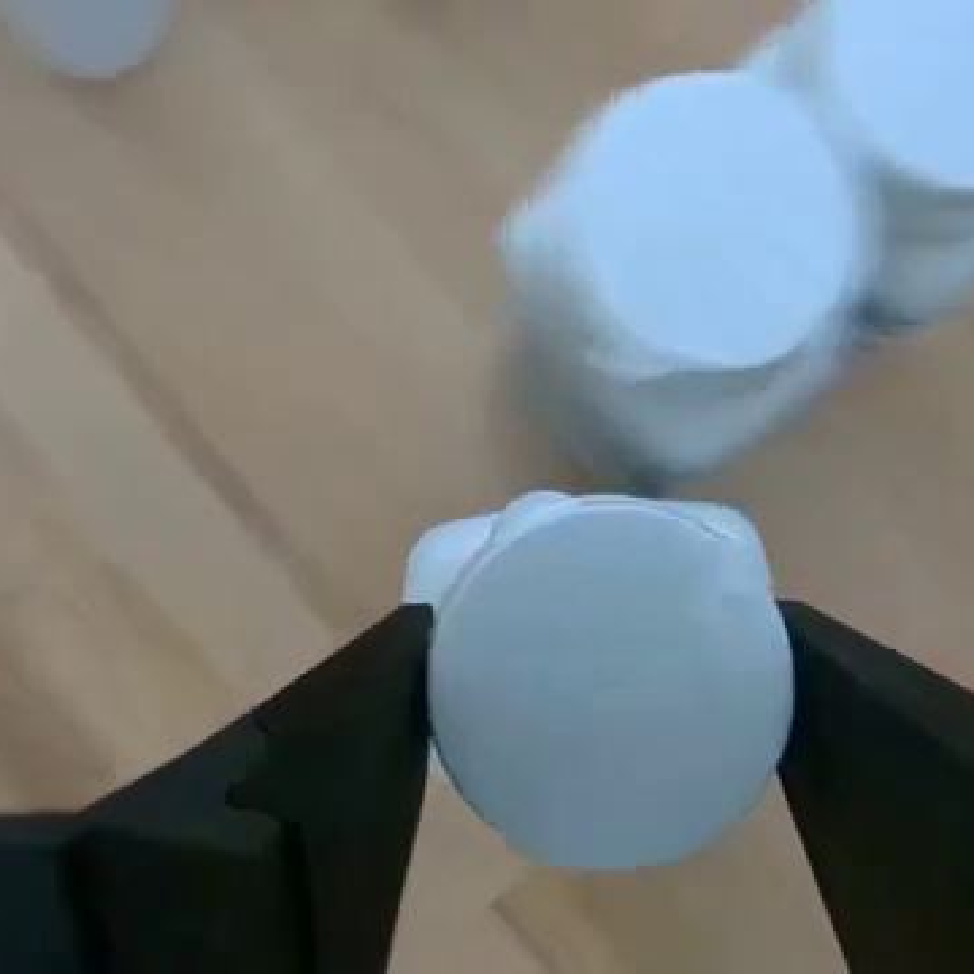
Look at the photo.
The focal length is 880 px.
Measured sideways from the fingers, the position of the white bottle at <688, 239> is 0.9 cm to the right.
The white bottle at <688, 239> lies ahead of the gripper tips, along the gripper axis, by 1.2 cm.
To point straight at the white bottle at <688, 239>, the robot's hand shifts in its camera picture up.
